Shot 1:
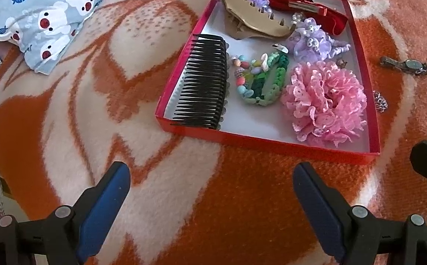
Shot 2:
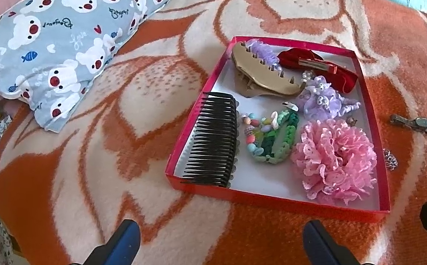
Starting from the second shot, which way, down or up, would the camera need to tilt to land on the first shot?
Down.
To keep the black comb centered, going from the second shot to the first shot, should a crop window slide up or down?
Up.
